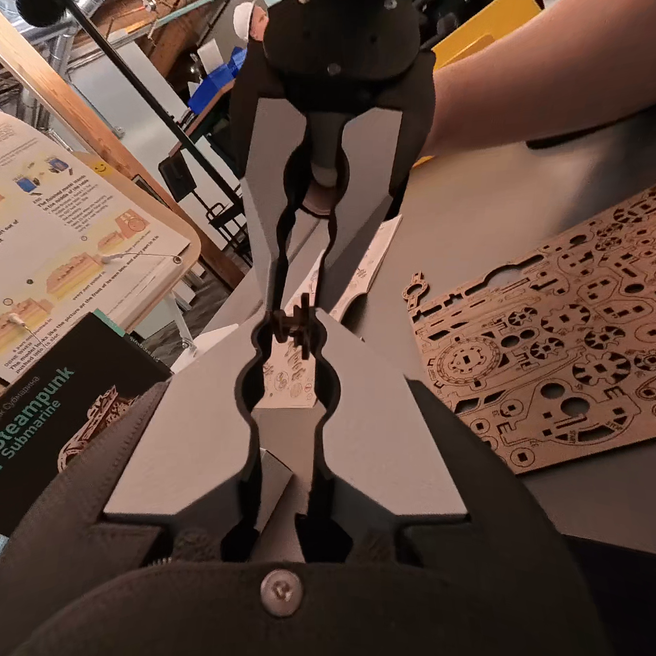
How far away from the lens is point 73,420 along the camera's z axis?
307 millimetres

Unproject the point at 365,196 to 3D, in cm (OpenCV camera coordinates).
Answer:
(1.5, -5.7, 16.0)

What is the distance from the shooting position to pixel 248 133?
0.544ft

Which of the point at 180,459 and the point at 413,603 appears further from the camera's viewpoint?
the point at 180,459

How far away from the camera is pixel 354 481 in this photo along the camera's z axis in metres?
0.069

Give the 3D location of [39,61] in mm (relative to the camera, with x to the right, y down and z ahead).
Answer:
(-2026, -1852, 2383)

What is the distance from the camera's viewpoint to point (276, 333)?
14.4cm

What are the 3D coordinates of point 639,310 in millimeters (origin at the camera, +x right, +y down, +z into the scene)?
(161, -8, 205)

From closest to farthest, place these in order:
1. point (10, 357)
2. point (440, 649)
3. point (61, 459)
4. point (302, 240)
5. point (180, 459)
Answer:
1. point (440, 649)
2. point (180, 459)
3. point (61, 459)
4. point (10, 357)
5. point (302, 240)

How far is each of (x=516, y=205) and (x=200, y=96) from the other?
251.8 centimetres

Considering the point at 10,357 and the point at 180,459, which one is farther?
the point at 10,357

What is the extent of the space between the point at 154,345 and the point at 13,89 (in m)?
2.847

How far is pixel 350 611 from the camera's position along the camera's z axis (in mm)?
47

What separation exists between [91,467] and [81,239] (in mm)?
484

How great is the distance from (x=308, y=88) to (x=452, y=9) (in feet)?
3.894

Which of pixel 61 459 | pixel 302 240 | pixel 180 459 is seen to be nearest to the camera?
pixel 180 459

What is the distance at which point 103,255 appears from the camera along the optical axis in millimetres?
447

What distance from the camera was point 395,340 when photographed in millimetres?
308

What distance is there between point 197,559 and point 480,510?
50 mm

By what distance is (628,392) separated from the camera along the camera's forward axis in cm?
17.8

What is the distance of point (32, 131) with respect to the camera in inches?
18.11

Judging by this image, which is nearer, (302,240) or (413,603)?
(413,603)

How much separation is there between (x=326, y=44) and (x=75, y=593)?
8.40 inches
